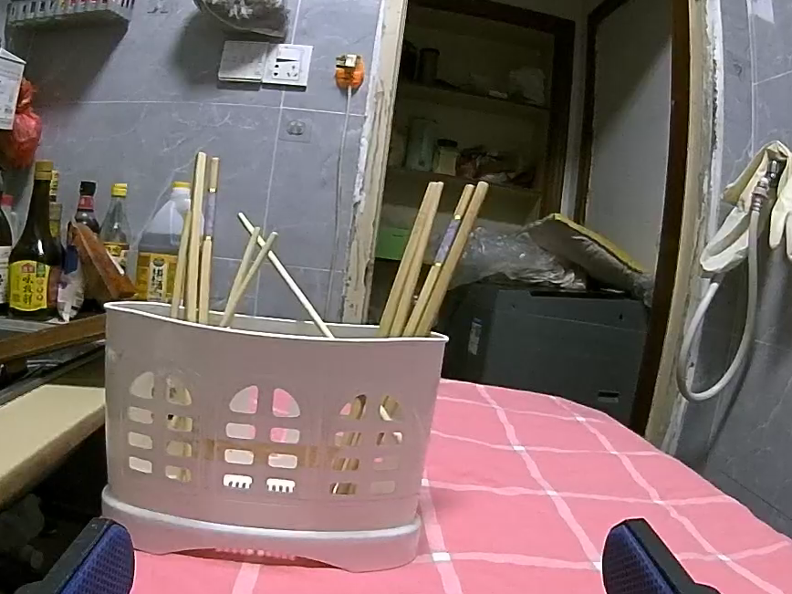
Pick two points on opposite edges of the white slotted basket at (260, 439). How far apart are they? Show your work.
True size ≈ 17.3 cm
Edges: (107, 423), (424, 455)
Size in pixels = √((424 − 107)² + (455 − 423)²) = 319 px
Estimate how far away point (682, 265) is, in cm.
107.1
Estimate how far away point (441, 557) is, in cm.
31.7
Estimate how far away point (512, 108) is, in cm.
217.3
